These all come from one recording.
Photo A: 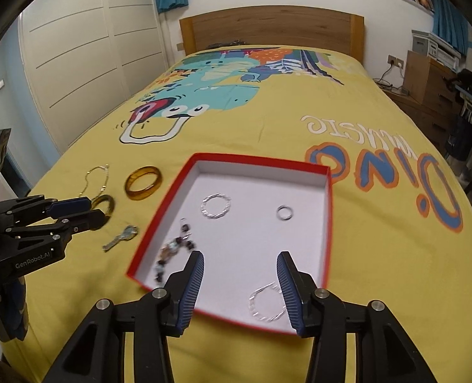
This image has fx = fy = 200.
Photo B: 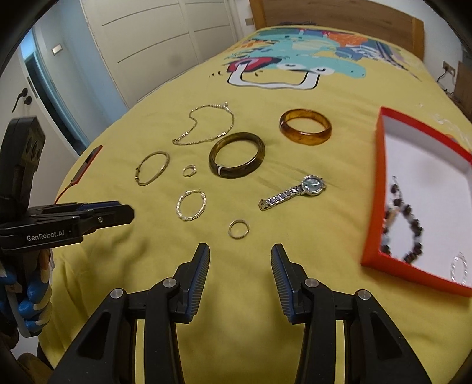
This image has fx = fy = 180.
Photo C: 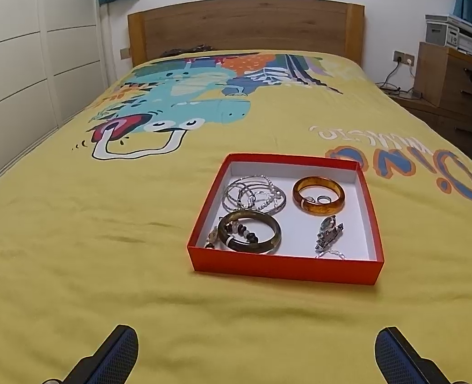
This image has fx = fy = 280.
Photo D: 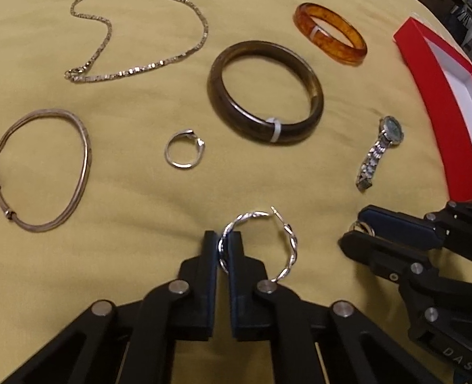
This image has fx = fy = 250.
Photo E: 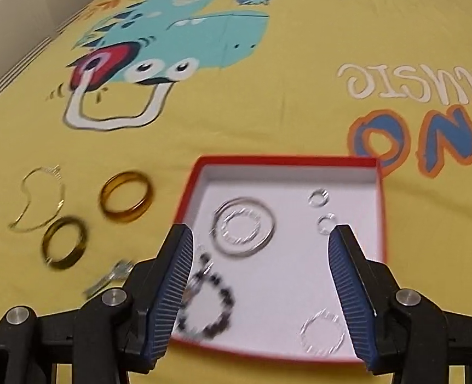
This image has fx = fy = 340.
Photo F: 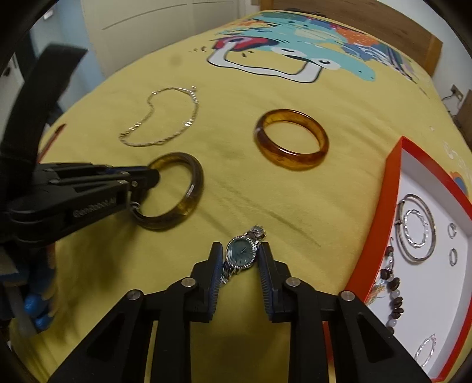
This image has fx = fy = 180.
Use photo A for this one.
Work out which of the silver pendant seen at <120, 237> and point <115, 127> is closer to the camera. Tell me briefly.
Looks like the silver pendant seen at <120, 237>.

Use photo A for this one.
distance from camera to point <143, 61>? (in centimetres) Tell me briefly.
I'd say 131 cm.

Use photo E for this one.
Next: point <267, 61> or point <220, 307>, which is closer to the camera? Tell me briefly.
Point <220, 307> is closest.

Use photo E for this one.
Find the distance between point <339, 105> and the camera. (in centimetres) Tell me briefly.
44 cm from the camera.

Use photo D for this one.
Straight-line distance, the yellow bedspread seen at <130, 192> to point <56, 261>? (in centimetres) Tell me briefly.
My estimate is 5 cm.

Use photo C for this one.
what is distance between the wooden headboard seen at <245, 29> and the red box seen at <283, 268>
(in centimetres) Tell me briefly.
It's about 179 cm.

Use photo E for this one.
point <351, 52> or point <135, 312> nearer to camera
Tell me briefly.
That would be point <135, 312>.

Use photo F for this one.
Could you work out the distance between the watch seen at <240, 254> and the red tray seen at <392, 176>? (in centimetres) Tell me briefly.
Best guess: 14 cm.

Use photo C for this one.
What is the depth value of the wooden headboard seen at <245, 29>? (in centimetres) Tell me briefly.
About 163 cm from the camera.

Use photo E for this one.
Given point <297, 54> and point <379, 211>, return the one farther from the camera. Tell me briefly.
I'd go with point <297, 54>.

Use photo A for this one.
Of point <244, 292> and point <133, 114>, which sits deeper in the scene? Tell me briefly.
Probably point <133, 114>.

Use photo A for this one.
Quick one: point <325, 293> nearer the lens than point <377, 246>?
yep

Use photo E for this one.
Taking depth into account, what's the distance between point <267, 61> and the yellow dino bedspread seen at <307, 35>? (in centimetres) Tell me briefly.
Roughly 12 cm.

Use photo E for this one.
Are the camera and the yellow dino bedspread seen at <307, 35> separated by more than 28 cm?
yep

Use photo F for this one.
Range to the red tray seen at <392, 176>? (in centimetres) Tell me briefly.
Estimated at 12 cm.

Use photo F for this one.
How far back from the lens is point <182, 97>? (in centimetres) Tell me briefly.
22 cm.

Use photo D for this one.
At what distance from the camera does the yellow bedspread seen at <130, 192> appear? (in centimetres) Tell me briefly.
11 cm, roughly.

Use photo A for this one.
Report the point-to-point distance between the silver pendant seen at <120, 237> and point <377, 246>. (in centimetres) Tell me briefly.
It comes to 36 cm.

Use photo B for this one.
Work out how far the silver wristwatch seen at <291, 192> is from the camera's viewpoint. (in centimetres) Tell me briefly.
It's 18 cm away.

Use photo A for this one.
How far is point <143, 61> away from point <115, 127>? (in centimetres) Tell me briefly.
My estimate is 124 cm.

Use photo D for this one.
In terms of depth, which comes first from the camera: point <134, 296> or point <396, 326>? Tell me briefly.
Point <134, 296> is nearer.

